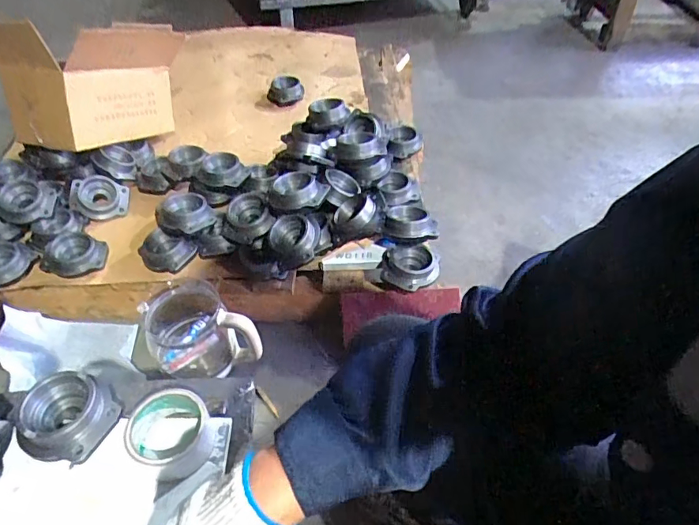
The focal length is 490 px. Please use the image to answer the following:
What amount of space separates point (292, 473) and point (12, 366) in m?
0.864

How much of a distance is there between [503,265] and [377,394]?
0.947m

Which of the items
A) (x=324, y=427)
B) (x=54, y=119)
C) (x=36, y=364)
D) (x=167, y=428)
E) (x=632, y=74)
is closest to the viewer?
(x=324, y=427)

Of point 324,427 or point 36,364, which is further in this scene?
point 36,364

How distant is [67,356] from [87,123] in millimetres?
532

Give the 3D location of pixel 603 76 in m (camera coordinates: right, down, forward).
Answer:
(0.885, -0.651, 1.759)

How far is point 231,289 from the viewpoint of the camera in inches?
38.31

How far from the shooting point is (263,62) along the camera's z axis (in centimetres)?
173.6

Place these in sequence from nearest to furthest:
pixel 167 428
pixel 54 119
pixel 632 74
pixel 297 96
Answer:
pixel 167 428 → pixel 54 119 → pixel 297 96 → pixel 632 74

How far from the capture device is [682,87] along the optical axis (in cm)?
175.4

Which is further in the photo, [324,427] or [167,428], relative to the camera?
[167,428]

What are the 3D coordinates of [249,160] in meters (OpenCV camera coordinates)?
(-0.285, -0.292, 1.377)

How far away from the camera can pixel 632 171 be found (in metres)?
1.600

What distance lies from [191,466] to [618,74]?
1.854 m

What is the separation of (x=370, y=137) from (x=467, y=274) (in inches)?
15.90

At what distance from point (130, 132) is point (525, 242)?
1.082m

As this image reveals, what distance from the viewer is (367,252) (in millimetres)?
965

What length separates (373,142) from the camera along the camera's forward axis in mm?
1017

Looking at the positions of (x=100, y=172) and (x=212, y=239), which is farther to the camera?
(x=100, y=172)

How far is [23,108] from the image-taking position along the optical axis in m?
1.066

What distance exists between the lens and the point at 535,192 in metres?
1.433

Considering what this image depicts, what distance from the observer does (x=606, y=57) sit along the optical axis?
1814mm

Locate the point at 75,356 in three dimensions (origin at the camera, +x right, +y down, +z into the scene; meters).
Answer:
(-0.549, 0.188, 0.945)
